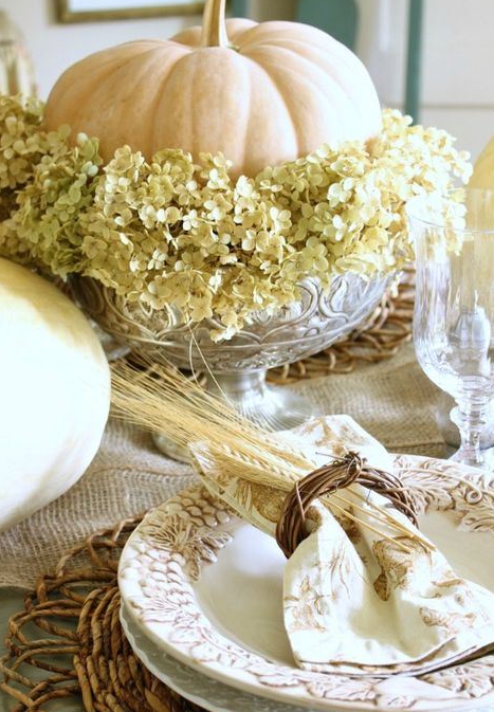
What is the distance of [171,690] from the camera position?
0.61m

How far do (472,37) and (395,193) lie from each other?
6.95ft

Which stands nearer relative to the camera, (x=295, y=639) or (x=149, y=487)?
(x=295, y=639)

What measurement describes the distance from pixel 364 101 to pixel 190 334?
26 centimetres

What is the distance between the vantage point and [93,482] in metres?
0.90

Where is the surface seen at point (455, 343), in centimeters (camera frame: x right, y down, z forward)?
(17, -1, 81)

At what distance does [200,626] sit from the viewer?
59cm

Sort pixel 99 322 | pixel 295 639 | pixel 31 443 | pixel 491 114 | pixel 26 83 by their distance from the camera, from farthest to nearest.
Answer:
1. pixel 491 114
2. pixel 26 83
3. pixel 99 322
4. pixel 31 443
5. pixel 295 639

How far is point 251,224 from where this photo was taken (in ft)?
2.58

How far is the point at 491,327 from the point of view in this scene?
79 centimetres

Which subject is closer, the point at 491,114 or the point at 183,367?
the point at 183,367

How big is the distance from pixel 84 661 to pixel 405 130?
549 millimetres

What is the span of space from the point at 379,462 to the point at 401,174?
0.93 ft

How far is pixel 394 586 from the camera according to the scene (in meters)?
0.60

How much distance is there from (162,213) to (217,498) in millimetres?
226

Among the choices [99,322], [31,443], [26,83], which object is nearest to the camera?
[31,443]

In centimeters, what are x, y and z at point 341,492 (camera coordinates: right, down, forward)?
(6, 9, 65)

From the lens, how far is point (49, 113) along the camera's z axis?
930 mm

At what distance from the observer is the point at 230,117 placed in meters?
0.83

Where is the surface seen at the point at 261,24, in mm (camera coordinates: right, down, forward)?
(14, -315, 963)

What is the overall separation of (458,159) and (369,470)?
43 centimetres

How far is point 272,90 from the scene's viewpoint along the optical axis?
0.85 m
